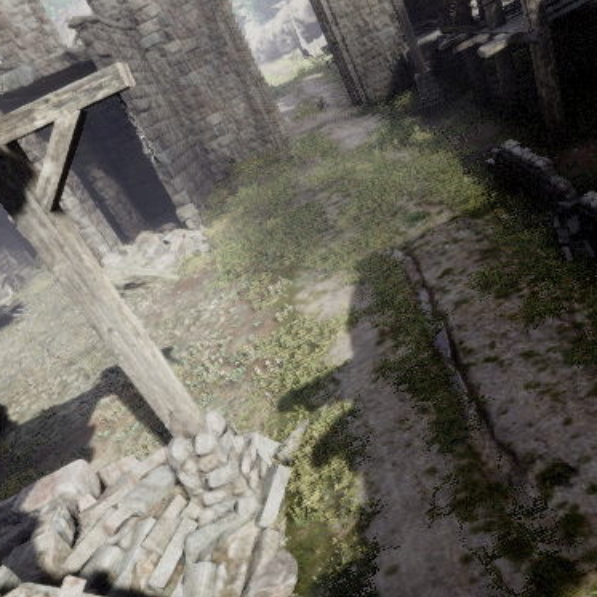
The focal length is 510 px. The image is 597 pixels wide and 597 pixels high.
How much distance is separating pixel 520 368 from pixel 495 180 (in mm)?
5851

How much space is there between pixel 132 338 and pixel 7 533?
304 centimetres

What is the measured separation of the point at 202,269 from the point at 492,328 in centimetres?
883

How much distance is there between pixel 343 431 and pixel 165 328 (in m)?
6.52

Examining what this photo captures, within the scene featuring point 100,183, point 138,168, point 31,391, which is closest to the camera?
point 31,391

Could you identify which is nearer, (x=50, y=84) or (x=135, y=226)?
(x=50, y=84)

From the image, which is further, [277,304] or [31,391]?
[31,391]

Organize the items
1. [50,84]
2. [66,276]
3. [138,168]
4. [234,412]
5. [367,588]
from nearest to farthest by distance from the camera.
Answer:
1. [367,588]
2. [66,276]
3. [234,412]
4. [50,84]
5. [138,168]

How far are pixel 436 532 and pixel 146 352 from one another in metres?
3.30

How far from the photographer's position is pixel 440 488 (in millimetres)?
5020

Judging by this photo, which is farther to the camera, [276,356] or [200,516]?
[276,356]

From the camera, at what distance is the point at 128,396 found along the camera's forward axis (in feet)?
33.0

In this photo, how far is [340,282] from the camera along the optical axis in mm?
9543

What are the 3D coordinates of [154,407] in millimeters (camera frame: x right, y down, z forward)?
(-1459, 1126, 5667)

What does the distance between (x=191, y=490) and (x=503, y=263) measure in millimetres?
5319

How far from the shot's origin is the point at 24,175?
15.7 feet

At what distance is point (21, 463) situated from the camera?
32.4ft

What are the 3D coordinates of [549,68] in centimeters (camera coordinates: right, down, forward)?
(511, -468, 962)

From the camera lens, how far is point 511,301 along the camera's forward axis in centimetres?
675

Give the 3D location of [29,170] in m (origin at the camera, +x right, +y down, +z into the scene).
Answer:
(-2.33, -1.15, 4.86)

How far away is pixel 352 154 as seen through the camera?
15.8 meters

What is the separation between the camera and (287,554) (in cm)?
542

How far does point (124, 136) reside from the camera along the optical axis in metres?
20.7
